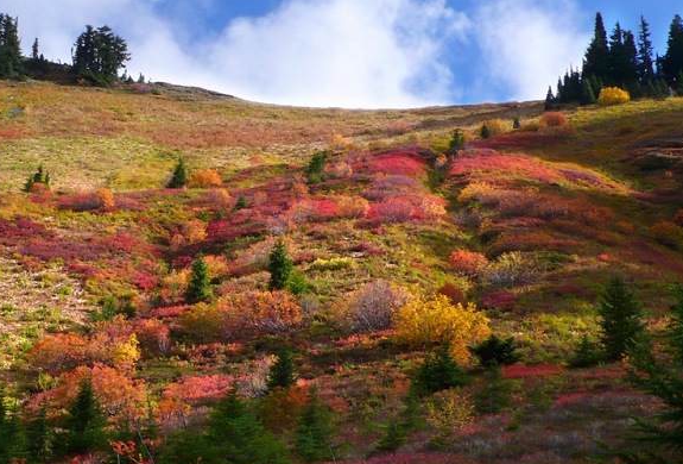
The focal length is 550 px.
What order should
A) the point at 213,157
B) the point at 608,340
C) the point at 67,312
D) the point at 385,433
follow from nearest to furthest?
the point at 385,433 → the point at 608,340 → the point at 67,312 → the point at 213,157

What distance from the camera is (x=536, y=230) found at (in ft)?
120

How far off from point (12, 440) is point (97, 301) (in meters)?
13.7

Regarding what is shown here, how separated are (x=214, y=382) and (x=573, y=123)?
66.1 metres

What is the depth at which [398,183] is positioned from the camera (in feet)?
150

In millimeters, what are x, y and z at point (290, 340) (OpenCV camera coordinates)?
(-2257, 4744, 23930)

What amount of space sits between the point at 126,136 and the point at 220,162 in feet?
57.7

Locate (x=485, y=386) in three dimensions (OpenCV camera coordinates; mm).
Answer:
(4708, 5089, 18512)

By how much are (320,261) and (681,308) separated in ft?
76.4

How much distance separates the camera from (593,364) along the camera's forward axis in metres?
20.2

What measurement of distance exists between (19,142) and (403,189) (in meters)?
46.5

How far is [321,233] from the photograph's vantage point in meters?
35.7

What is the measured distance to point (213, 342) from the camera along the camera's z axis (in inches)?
948

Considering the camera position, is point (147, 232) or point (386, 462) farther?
point (147, 232)

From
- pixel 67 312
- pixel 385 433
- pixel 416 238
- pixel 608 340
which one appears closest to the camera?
pixel 385 433

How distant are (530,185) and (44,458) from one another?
131 ft

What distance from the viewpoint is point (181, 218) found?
40.8 metres

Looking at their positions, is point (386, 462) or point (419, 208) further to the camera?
point (419, 208)

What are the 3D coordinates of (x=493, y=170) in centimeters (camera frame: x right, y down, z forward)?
(1320, -532, 4970)

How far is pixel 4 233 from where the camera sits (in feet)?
107

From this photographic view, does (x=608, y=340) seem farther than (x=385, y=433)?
Yes

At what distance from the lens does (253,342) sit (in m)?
24.1

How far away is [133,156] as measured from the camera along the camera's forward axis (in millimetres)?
63181
